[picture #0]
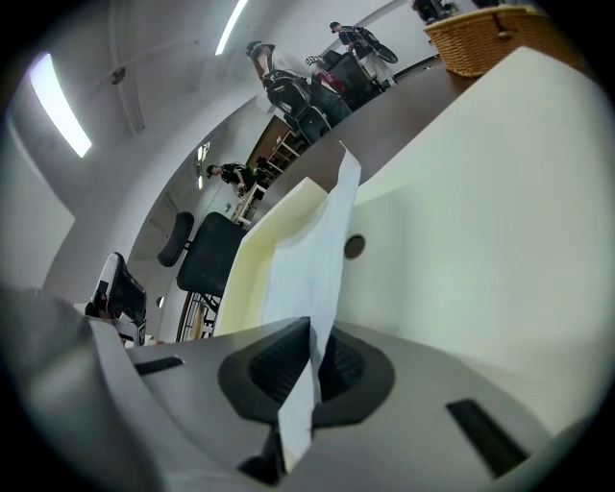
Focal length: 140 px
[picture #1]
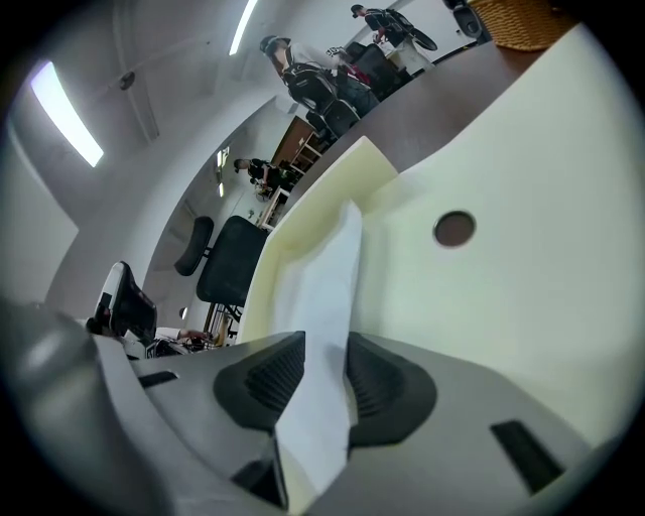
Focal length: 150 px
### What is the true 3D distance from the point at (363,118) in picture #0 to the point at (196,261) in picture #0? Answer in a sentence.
Taking depth into account, the point at (363,118) in picture #0 and the point at (196,261) in picture #0 are 99.5 centimeters apart.

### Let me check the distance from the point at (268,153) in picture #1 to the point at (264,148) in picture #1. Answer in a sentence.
A straight line from the point at (268,153) in picture #1 to the point at (264,148) in picture #1 would be 25.8 centimeters long.

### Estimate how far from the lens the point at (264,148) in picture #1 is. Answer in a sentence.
Along the camera's viewing axis, the point at (264,148) in picture #1 is 475.2 centimeters out.

